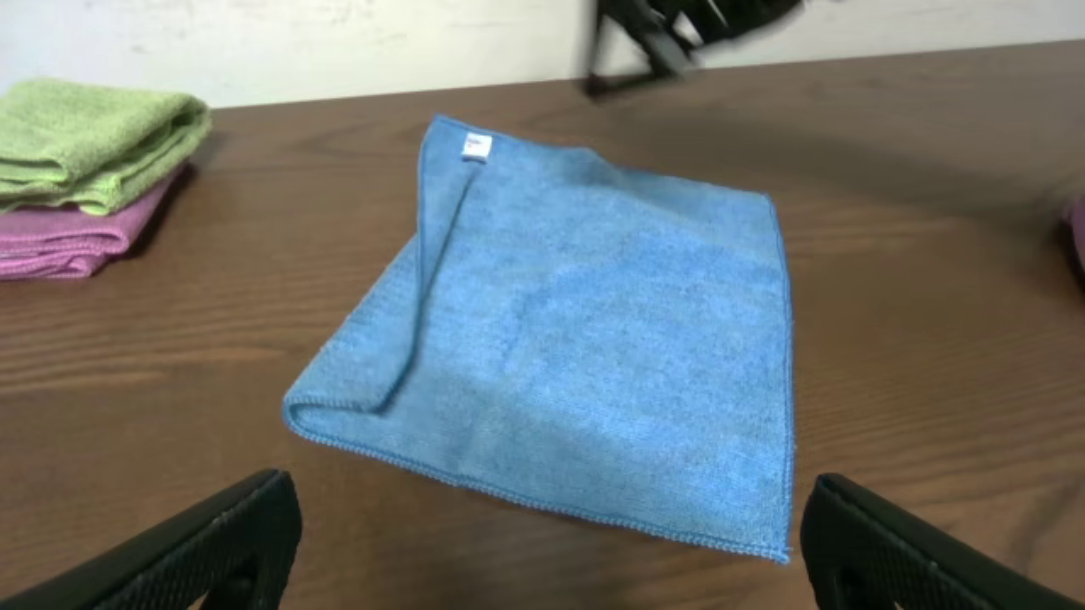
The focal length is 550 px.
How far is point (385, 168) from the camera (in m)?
0.459
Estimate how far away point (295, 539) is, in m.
0.097
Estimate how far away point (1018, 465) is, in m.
0.267
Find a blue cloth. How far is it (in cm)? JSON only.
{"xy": [551, 366], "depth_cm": 30.4}
